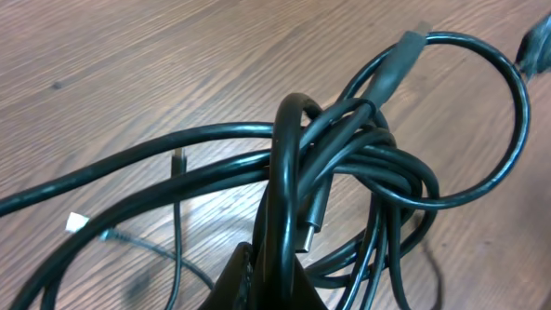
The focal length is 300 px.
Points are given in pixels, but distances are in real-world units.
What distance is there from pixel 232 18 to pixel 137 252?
1.083 feet

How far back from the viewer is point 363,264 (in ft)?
0.392

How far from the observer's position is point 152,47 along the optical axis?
15.36 inches

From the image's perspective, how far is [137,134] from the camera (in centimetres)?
34.6

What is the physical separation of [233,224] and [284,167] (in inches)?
10.68

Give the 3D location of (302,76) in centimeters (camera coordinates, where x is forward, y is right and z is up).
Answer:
(41.3, 3.7, 10.7)

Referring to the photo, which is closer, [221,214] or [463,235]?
[221,214]

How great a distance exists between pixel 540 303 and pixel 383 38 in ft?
1.293

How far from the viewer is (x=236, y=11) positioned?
1.427ft

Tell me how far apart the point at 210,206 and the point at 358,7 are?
1.258 feet

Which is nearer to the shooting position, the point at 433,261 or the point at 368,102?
the point at 368,102

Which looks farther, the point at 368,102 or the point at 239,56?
the point at 239,56

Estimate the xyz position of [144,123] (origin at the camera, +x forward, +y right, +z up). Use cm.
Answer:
(35.2, -15.4, 3.7)

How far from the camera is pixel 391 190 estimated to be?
0.105 metres

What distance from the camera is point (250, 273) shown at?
81 mm

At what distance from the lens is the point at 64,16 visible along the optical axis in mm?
385

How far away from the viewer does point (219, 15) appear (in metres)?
0.428

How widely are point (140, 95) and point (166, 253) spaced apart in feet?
0.623

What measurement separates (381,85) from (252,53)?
0.344 meters

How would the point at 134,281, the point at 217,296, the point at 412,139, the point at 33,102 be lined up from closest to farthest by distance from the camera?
the point at 217,296 < the point at 134,281 < the point at 33,102 < the point at 412,139

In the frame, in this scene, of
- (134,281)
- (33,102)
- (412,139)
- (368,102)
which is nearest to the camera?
(368,102)

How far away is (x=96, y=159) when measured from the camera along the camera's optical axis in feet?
1.074

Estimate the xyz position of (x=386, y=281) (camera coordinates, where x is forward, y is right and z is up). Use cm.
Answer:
(33.4, 12.1, -13.9)
